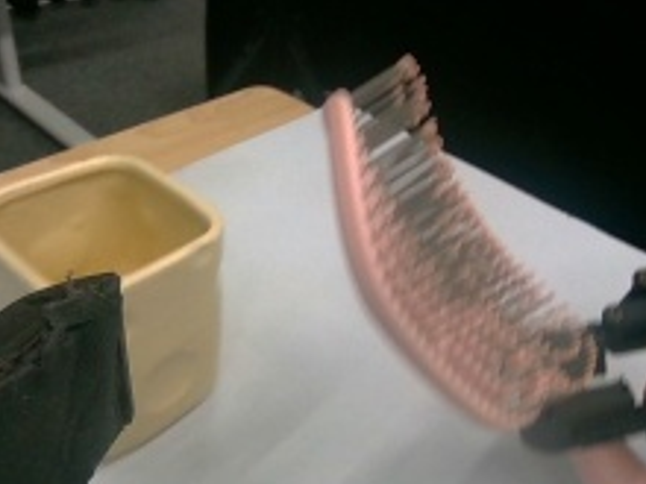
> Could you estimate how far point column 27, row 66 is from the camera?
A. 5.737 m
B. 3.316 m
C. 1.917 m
C. 1.917 m
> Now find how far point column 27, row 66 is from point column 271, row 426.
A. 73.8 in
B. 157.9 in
A. 73.8 in
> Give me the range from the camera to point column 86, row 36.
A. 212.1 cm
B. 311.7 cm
A. 212.1 cm
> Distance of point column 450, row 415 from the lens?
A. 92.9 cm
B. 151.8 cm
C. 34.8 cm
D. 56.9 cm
C. 34.8 cm
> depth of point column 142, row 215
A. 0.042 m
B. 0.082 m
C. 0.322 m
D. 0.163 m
C. 0.322 m
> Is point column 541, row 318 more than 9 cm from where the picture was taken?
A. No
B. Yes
B. Yes
